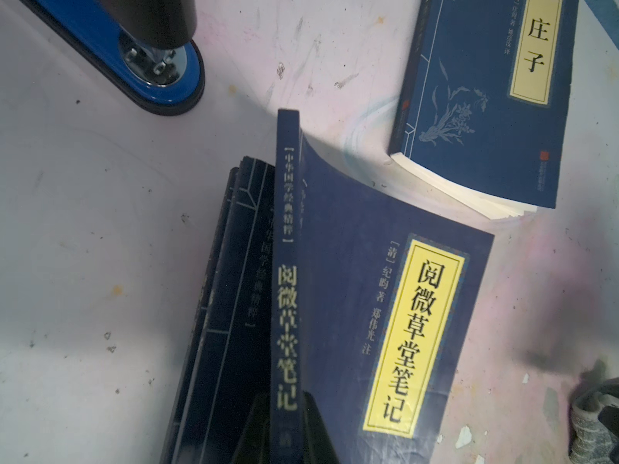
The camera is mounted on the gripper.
- Which answer, left or right, is the mistaken side of the gripper where the blue stapler @ (143, 60) sits in the camera view?
= right
- Reading across the image the way English is read, which one comes later, the book @ (361, 282) or the blue stapler @ (143, 60)?
= the book
